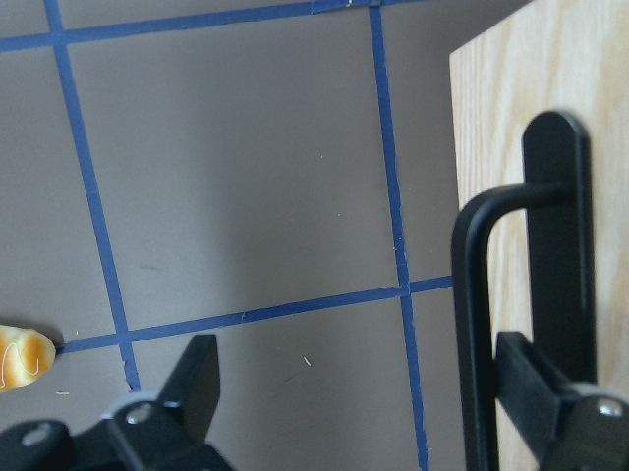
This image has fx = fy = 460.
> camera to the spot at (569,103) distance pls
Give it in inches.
Close to 6.8 inches.
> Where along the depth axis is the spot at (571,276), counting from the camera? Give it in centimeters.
That's 17.4 centimeters.
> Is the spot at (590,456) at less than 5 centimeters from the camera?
No
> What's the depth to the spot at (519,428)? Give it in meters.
The depth is 0.126 meters.
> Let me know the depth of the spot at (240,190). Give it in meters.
Roughly 0.375 meters.
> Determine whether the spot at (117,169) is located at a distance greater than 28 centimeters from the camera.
Yes
